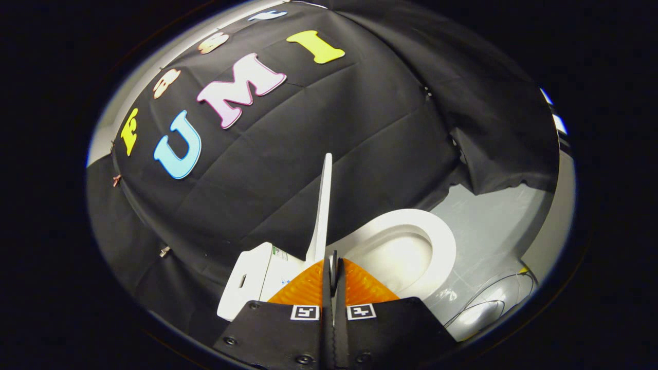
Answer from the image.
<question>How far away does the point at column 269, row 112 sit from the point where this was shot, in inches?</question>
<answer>22.7 in</answer>
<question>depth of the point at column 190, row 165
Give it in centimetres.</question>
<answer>56.8 cm</answer>
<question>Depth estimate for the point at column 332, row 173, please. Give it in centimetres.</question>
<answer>71.1 cm</answer>
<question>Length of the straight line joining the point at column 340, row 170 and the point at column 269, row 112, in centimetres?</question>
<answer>41.6 cm</answer>
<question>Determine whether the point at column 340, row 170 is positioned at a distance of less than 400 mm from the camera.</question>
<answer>no</answer>
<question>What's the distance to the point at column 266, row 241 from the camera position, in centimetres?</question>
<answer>76.1 cm</answer>
